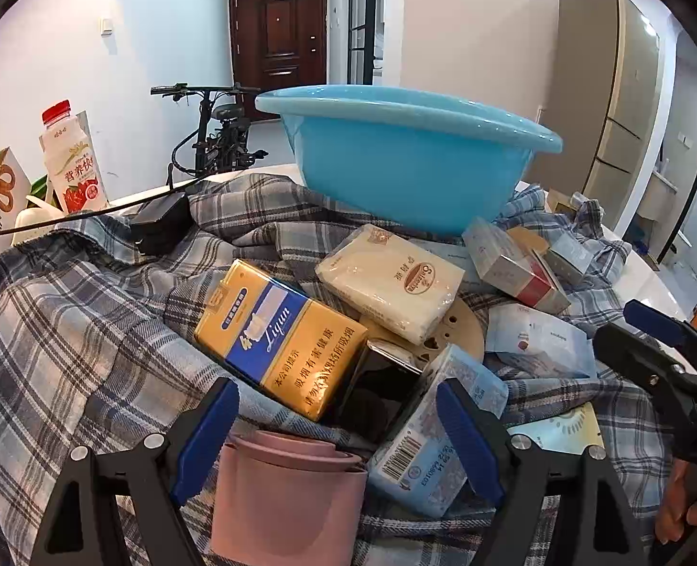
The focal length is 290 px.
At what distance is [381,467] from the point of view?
0.342 ft

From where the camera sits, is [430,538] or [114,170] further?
[114,170]

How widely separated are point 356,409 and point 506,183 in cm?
20.5

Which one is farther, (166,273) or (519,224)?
(519,224)

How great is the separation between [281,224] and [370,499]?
0.180m

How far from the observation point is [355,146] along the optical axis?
0.188 meters

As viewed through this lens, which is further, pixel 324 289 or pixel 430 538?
pixel 324 289

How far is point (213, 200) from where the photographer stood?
0.243 metres

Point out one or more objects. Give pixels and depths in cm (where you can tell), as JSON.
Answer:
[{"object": "black adapter", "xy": [161, 223], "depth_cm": 22.4}, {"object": "milk bottle", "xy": [73, 163]}, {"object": "beige tissue pack", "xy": [391, 285], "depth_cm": 16.4}, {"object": "blue plastic basin", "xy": [410, 165], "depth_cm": 18.5}, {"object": "pink cup", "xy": [286, 500], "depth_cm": 8.5}, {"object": "pale blue pack", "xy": [434, 438], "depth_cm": 11.0}]

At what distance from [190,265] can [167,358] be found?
0.125 metres

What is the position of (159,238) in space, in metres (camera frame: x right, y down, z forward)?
(-0.174, -0.044, 0.230)

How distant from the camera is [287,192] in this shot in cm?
22.9

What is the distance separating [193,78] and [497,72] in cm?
202.8

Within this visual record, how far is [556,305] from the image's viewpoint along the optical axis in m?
0.182

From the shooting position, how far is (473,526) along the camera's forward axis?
91 mm

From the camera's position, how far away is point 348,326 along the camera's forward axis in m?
0.140

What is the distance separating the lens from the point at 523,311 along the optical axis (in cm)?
17.6

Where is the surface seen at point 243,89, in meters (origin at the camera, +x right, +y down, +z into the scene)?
(-0.440, -0.841, 1.005)
